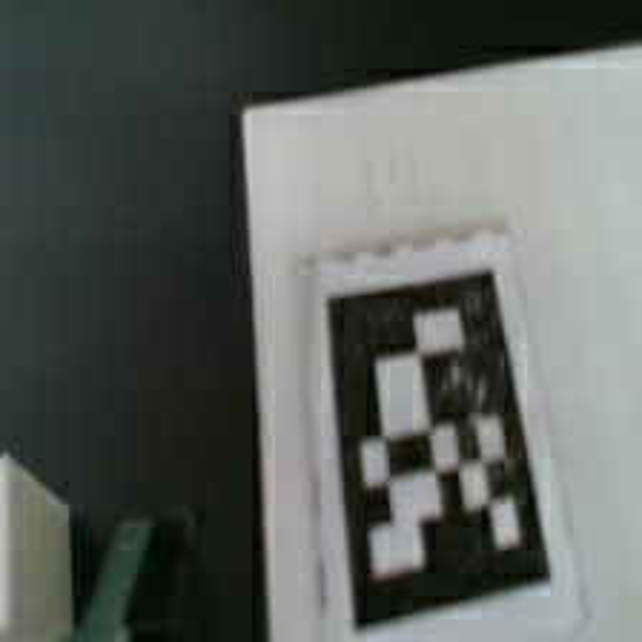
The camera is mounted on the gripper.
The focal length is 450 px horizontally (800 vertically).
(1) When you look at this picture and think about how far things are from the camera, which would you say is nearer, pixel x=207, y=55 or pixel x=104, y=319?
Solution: pixel x=104, y=319
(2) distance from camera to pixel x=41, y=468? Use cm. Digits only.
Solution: 12.8
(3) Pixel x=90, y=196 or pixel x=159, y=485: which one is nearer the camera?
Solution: pixel x=159, y=485
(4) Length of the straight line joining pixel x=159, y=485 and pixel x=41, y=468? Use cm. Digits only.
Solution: 3.3
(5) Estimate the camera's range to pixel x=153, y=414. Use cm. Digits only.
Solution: 13.3
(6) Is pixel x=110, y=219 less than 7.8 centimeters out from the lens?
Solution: no
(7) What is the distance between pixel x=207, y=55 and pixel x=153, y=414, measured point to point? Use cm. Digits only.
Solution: 7.6
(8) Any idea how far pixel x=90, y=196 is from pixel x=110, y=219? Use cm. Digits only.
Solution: 0.9
